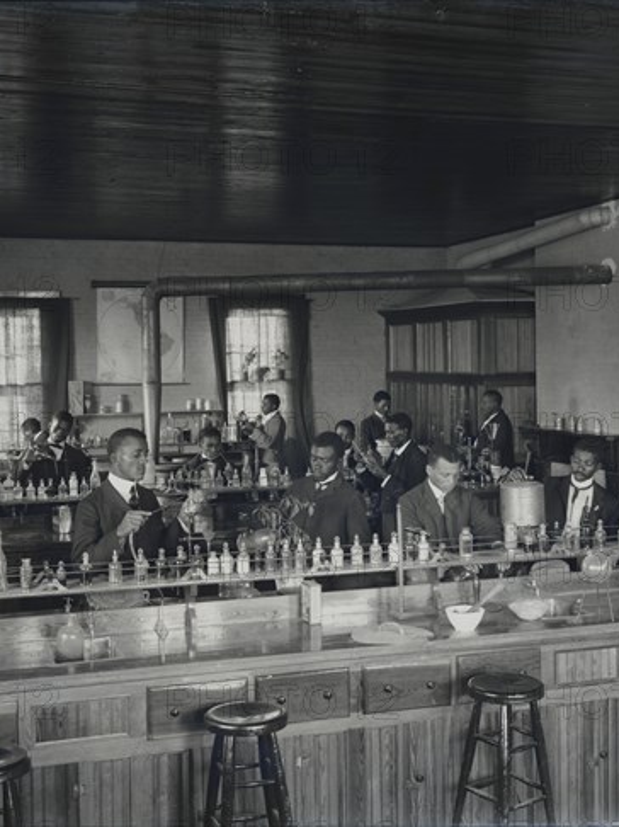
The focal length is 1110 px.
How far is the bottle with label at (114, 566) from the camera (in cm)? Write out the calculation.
Edge pixels: (115, 549), (115, 584)
Real span ≈ 16.3 cm
Span in the image = 584 − 549 = 35 px
Distance = focal length × real span ÷ span in the image = 1110 × 16.3 ÷ 35 = 516.9 cm
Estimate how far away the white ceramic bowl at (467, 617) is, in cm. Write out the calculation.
Edge pixels: (444, 612), (484, 612)
Real span ≈ 19.0 cm
Span in the image = 484 − 444 = 40 px
Distance = focal length × real span ÷ span in the image = 1110 × 19.0 ÷ 40 = 527.2 cm
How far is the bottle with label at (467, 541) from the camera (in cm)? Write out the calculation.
Edge pixels: (466, 526), (466, 559)
Real span ≈ 17.3 cm
Span in the image = 559 − 526 = 33 px
Distance = focal length × real span ÷ span in the image = 1110 × 17.3 ÷ 33 = 581.9 cm
